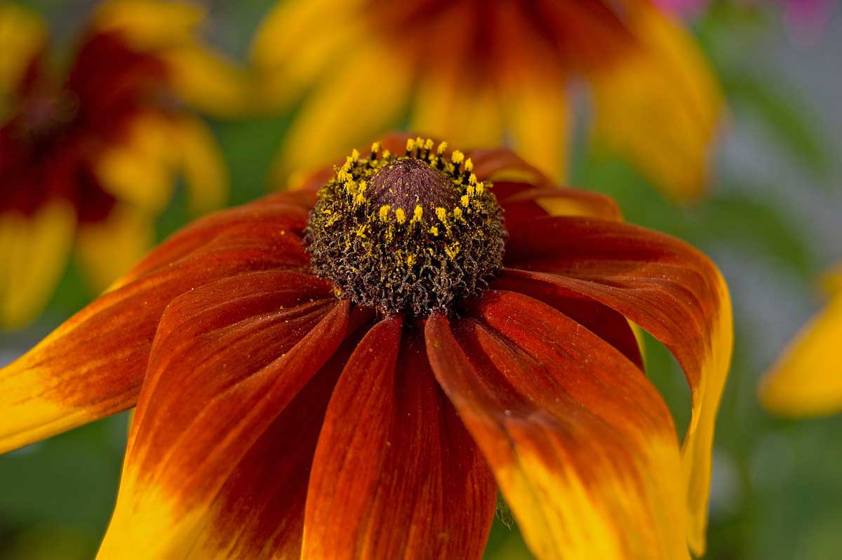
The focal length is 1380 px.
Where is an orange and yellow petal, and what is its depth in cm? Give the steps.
Location: (659, 105)
Opposite edges: (639, 9), (679, 199)
Size in the image = sqrt((679 - 639)^2 + (199 - 9)^2) = 194 px
Physical size ≈ 2.7 cm
Distance from the camera = focal length * physical size / size in the image = 1380 * 2.7 / 194 = 19.2 cm
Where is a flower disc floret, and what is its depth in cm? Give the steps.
Location: (407, 229)
Opposite edges: (307, 229), (504, 229)
Size in the image = 504 - 307 = 197 px
Physical size ≈ 1.9 cm
Distance from the camera = focal length * physical size / size in the image = 1380 * 1.9 / 197 = 13.3 cm
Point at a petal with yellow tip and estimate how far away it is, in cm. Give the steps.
Location: (650, 304)
Opposite edges: (582, 219), (703, 550)
Size in the image = sqrt((703 - 582)^2 + (550 - 219)^2) = 352 px
Physical size ≈ 3.3 cm
Distance from the camera = focal length * physical size / size in the image = 1380 * 3.3 / 352 = 12.9 cm
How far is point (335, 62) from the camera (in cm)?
20.3
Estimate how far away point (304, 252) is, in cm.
13.9
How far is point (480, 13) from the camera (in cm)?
19.4
